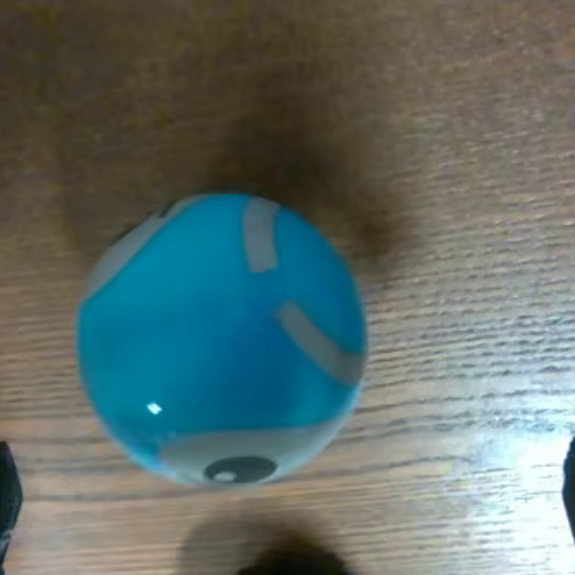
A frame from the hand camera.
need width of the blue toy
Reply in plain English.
It measures about 5 cm.
